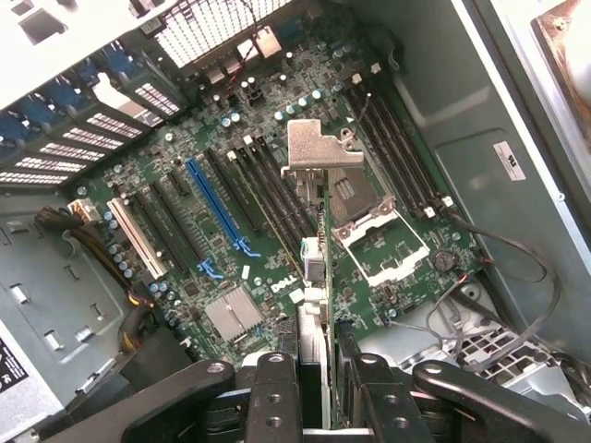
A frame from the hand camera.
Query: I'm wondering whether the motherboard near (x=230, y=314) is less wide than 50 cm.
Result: yes
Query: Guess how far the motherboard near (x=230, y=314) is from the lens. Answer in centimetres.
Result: 36 cm
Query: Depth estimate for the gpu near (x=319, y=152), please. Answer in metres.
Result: 0.13 m
